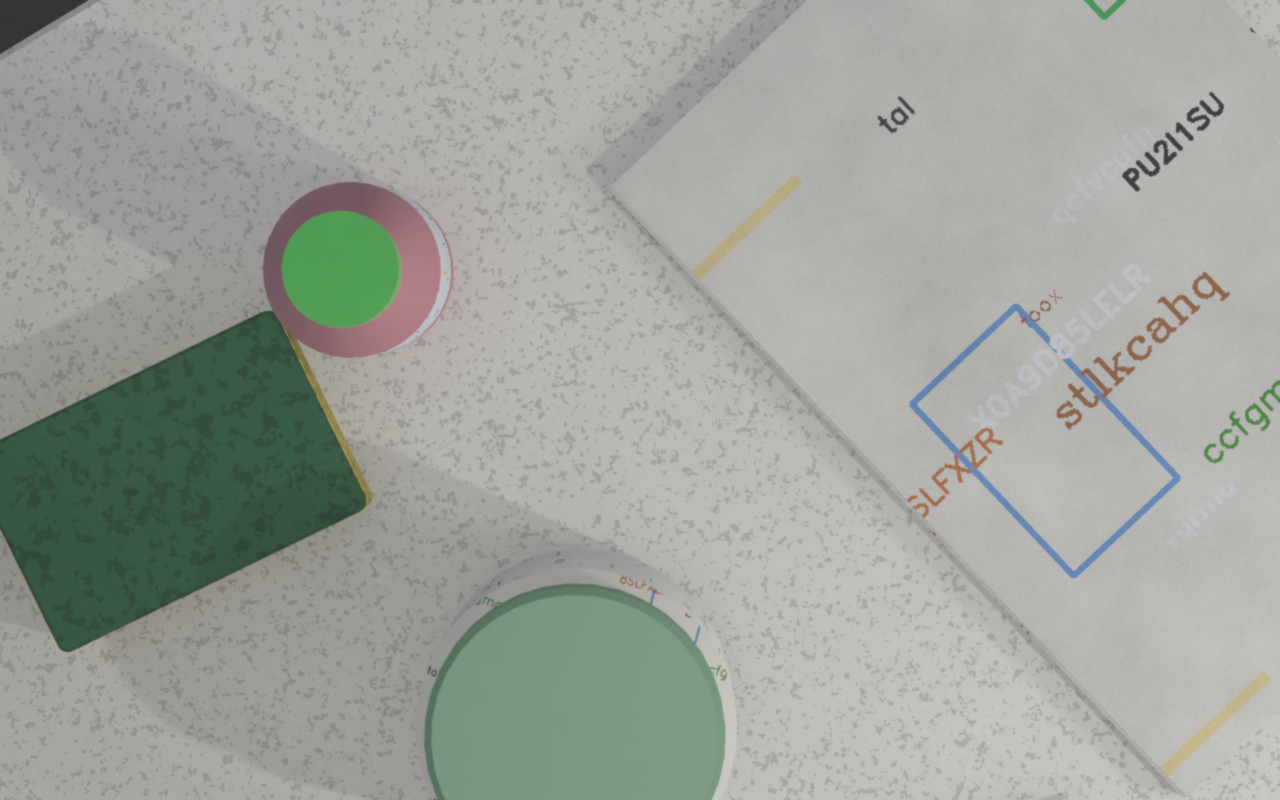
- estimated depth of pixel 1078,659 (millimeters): 1014
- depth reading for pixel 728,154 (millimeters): 1009
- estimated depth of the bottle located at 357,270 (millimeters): 916
